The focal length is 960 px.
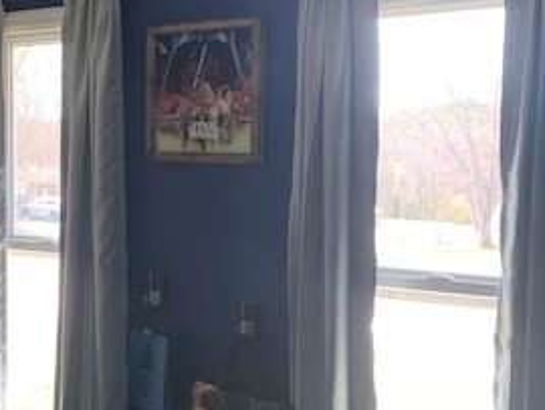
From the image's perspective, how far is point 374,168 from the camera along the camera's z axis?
2.64 meters

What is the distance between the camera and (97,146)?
10.1 feet

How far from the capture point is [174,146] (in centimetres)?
304

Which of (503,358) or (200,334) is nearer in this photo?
(503,358)

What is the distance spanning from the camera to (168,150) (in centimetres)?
306

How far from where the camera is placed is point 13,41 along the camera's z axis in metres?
3.49

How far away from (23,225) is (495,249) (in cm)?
178

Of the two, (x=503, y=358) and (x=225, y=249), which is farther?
(x=225, y=249)

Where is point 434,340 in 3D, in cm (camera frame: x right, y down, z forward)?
(44, 37, 271)

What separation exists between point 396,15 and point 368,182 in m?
0.48

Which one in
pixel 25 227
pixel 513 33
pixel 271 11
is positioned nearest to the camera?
pixel 513 33

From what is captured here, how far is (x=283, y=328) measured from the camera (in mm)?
2867

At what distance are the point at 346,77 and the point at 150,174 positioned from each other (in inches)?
32.6

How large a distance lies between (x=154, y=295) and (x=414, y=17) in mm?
1200

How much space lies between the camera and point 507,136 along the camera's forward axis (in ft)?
7.98

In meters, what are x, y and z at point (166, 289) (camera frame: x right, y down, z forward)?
(-0.35, 0.28, 3.11)

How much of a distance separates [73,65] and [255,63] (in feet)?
2.26

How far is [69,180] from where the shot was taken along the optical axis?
3.16 metres

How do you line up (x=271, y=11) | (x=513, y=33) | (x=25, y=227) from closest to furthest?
(x=513, y=33), (x=271, y=11), (x=25, y=227)

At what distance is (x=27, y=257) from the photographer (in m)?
3.52

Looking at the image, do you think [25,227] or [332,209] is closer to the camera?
[332,209]

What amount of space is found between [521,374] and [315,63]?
0.97 meters

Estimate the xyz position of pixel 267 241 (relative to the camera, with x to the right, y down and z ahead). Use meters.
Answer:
(-0.02, 0.11, 2.90)
